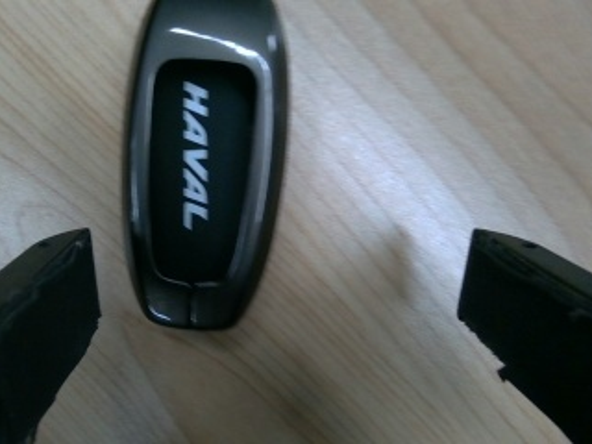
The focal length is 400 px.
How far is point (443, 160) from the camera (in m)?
0.113
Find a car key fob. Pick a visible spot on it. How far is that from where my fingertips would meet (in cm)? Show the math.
Where the fingertips would meet: at (273, 252), depth ≈ 11.2 cm
Car key fob: at (206, 141), depth ≈ 10.5 cm
Ahead = object depth - fingertip depth = 10.5 - 11.2 = -0.7 cm
Right of the fingertips ≈ -1.8 cm
Down from the fingertips ≈ -2.9 cm
Total distance = √(ahead² + right² + down²) = √((-0.7)² + (-1.8)² + (-2.9)²) = 3.5 cm
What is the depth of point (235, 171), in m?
0.103
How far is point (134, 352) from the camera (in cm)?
11.7
